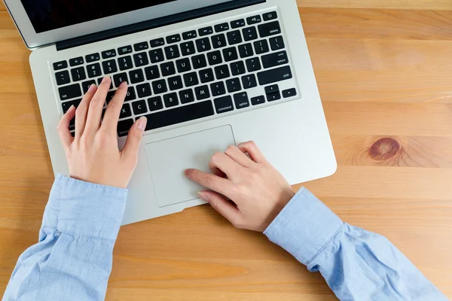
[request] Next: overall length of the trackpad seen at [183, 159].
[reply] close to 11.6 cm
[request] So how long's the shift key seen at [274, 75]?
[reply] Best guess, 3.9 cm.
[request] length the laptop keyboard seen at [188, 72] please
[reply] It measures roughly 27.3 cm.
[request] How far away does the trackpad seen at [183, 159] sit from the point where this was shot?
[reply] About 86.2 cm.
[request] How far from the camera would you say the keyboard key seen at [179, 115] is?
[reply] 86.2 cm or so.
